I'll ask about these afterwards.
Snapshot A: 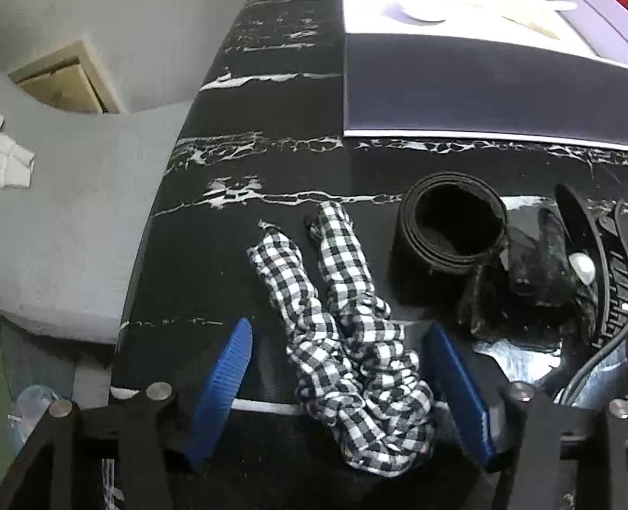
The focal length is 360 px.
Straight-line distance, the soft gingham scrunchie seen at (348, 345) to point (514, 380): 2.5 inches.
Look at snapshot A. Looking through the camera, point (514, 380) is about 4.4 inches away.
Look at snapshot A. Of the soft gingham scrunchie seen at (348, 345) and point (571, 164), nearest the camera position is the soft gingham scrunchie seen at (348, 345).
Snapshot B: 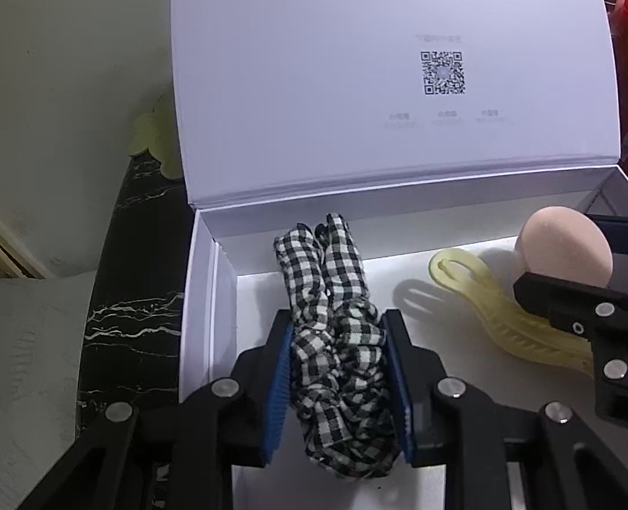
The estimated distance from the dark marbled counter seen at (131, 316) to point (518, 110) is 8.9 inches.
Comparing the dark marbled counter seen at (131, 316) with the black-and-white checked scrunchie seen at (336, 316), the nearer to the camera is the black-and-white checked scrunchie.
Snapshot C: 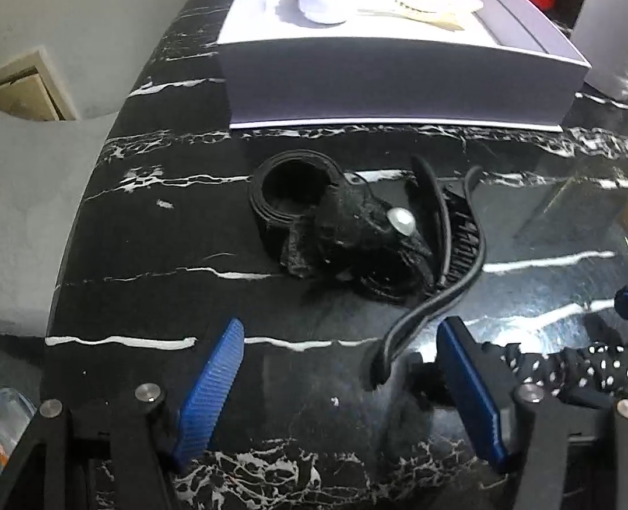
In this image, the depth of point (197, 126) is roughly 8.1 inches.
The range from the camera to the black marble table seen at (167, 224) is 6.8 inches.
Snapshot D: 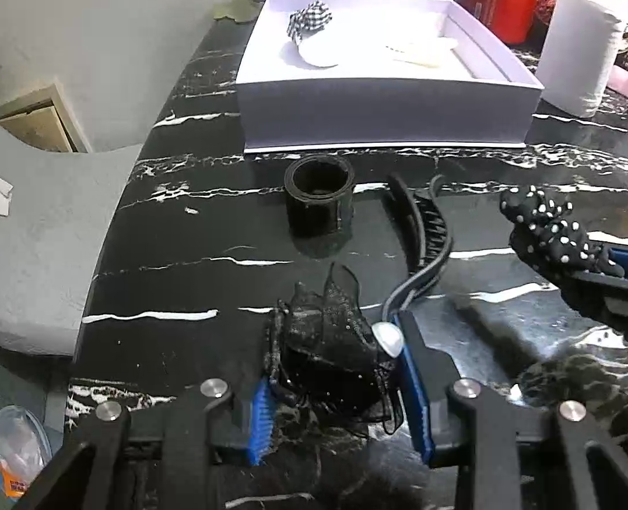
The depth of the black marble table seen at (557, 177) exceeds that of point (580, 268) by 4.5 inches.
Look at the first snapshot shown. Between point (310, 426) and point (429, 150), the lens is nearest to point (310, 426).
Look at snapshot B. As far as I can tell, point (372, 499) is 4.9 inches from the camera.
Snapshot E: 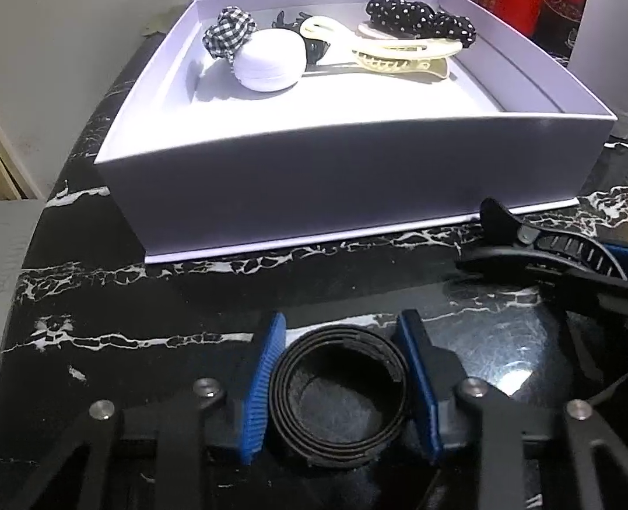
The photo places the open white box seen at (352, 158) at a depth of 4.7 inches.
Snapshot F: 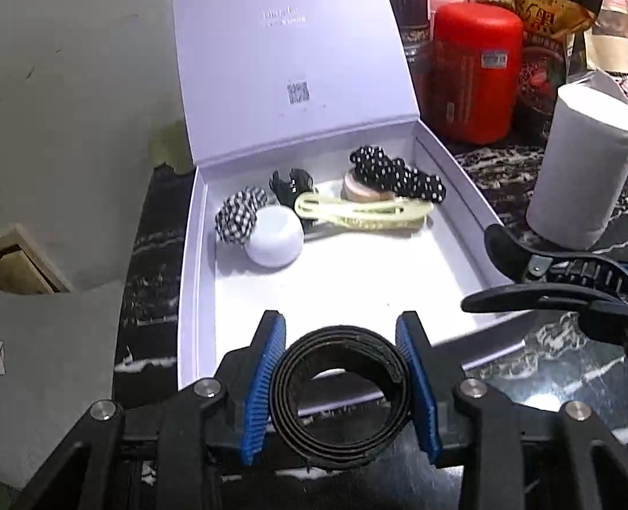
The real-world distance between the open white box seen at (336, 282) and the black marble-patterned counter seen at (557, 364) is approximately 7.2 inches.
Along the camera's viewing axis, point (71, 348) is 23.5 inches out.
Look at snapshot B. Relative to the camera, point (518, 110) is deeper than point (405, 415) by 2.3 inches.
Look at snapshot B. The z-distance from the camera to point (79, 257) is 22.4 inches.
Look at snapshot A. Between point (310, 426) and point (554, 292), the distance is 3.5 inches.
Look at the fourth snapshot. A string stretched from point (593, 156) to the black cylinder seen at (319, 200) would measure 10.3 inches.
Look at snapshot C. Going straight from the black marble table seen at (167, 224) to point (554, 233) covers 8.1 inches.
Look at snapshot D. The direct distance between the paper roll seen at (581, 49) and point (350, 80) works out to 9.5 inches.
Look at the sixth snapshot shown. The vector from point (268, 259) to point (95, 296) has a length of 23.9 inches.
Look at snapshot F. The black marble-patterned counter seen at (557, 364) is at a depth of 8.0 inches.
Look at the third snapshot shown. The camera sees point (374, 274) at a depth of 5.6 inches.
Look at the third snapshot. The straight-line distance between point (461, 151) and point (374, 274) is 4.0 inches.
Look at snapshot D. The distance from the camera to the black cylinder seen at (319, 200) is 7.4 inches.
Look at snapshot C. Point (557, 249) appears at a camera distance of 6.2 inches.
